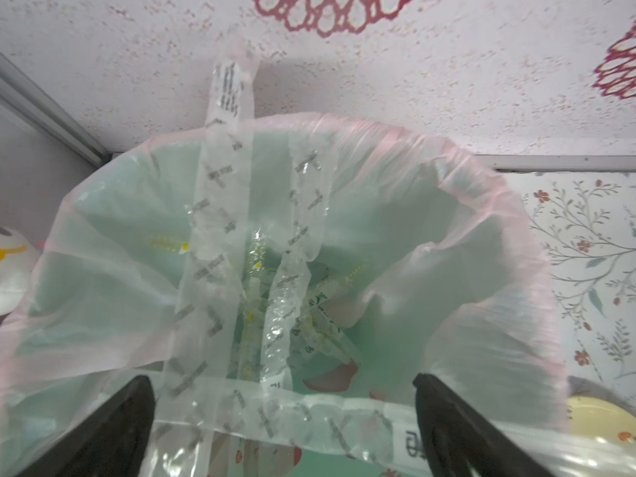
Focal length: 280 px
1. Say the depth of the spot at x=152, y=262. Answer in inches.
6 in
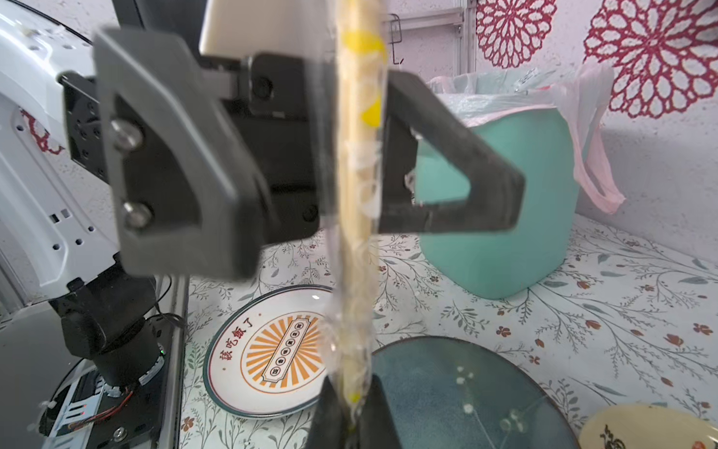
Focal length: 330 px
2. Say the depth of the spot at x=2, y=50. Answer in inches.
8 in
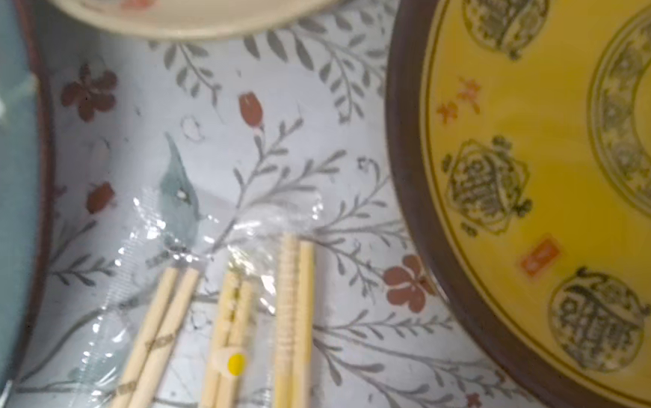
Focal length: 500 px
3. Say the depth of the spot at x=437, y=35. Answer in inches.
5 in
